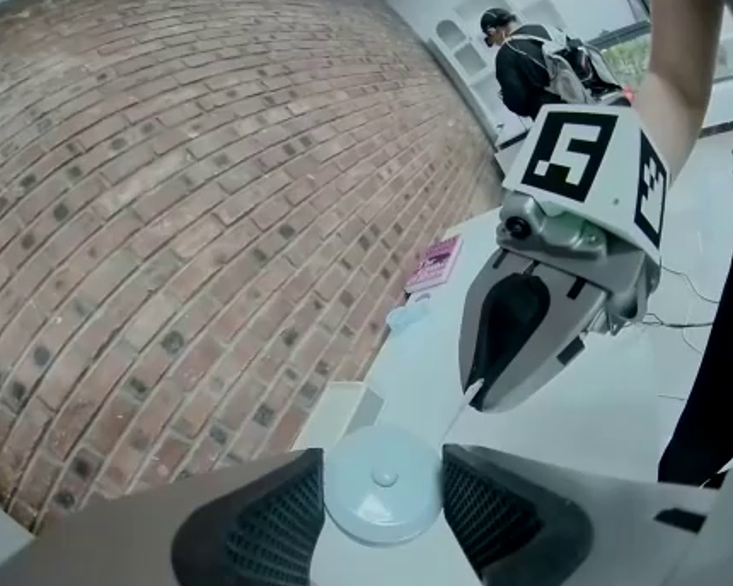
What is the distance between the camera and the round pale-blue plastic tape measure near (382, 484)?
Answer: Roughly 7.7cm from the viewpoint.
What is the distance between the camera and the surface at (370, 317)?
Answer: Roughly 74.3cm from the viewpoint.
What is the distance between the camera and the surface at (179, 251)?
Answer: Roughly 46.2cm from the viewpoint.
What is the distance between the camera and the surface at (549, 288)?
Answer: Roughly 13.7cm from the viewpoint.
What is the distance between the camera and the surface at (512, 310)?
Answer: Roughly 16.4cm from the viewpoint.
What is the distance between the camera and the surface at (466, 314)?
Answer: Roughly 18.9cm from the viewpoint.
